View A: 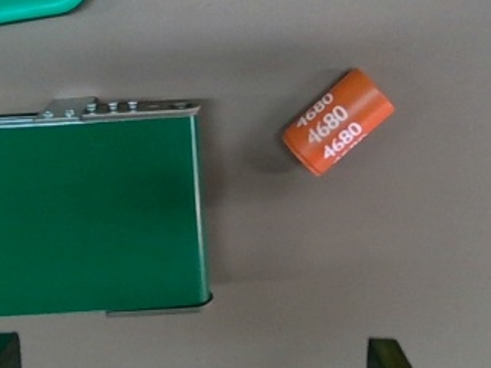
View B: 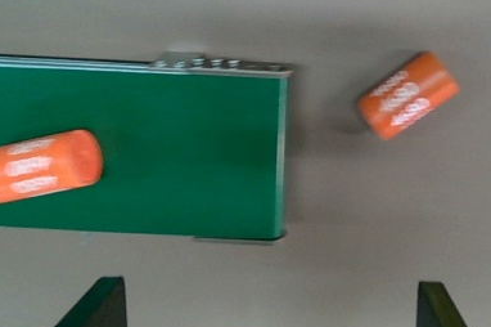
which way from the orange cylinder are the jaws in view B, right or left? Right.
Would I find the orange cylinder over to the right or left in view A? Right.
